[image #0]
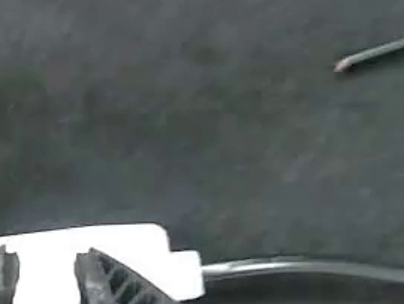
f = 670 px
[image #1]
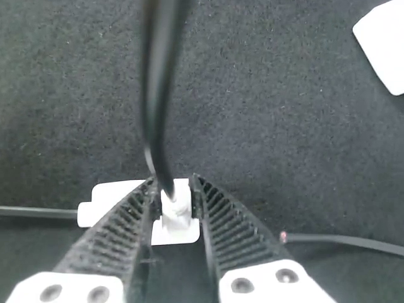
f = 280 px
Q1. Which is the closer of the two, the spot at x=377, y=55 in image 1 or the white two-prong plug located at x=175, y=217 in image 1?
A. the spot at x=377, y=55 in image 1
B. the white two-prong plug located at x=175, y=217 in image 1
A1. B. the white two-prong plug located at x=175, y=217 in image 1

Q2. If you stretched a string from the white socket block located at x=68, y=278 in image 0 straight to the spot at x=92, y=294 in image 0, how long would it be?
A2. 0.9 cm

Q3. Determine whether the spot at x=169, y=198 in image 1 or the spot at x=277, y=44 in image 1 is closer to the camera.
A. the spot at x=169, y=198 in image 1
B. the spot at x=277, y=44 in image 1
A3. A. the spot at x=169, y=198 in image 1

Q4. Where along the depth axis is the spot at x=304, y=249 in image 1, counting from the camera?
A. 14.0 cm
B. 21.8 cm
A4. A. 14.0 cm

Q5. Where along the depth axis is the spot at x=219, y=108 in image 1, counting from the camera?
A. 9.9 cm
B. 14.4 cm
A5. B. 14.4 cm

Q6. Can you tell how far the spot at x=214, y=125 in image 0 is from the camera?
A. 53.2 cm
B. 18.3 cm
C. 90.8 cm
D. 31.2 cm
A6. B. 18.3 cm

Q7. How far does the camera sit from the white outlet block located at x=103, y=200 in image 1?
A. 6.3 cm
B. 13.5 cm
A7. B. 13.5 cm

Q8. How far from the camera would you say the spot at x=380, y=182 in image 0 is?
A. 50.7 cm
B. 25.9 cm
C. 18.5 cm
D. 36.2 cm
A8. C. 18.5 cm

